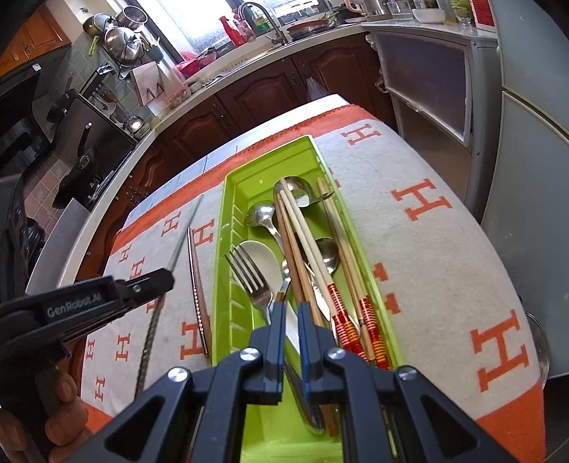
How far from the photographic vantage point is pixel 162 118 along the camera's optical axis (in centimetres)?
107.2

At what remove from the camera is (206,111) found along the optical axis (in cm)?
92.7

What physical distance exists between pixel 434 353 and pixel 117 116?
1.518 meters

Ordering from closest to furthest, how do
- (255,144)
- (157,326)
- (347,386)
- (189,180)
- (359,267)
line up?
(347,386), (359,267), (157,326), (255,144), (189,180)

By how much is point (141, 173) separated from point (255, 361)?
0.978m

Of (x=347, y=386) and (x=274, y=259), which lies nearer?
(x=347, y=386)

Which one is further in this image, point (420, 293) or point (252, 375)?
point (420, 293)

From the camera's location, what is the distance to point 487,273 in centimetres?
12.4

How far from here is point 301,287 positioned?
17.9cm

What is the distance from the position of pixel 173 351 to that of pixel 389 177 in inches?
12.03

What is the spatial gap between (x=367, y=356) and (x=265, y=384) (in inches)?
3.78

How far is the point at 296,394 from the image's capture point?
0.134 meters

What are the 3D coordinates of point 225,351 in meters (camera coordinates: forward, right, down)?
(0.147, -0.043, 0.085)

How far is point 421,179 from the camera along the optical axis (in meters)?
0.206

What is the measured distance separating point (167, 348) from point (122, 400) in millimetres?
135

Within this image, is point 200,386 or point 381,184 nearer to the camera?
point 200,386

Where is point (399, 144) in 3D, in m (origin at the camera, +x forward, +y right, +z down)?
(0.253, 0.143, -0.112)

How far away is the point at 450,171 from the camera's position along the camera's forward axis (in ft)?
2.139

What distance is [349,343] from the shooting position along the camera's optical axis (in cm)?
13.6

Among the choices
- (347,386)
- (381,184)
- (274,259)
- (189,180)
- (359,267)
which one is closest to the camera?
(347,386)

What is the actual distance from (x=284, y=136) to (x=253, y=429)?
40.8cm

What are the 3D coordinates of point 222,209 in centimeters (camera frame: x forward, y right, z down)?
(23.8, -6.5, -2.3)

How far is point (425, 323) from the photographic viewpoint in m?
0.130
